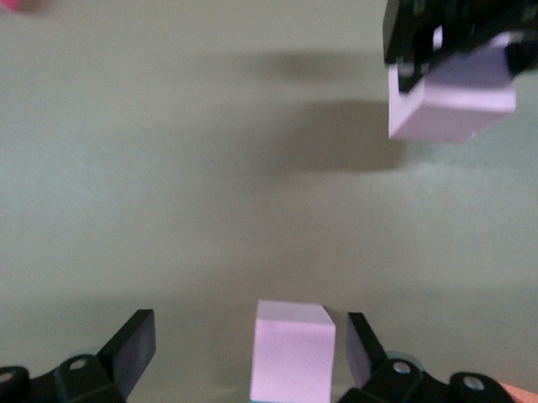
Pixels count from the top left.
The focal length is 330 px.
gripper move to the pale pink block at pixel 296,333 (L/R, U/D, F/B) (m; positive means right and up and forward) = (0.028, -0.034, 0.061)
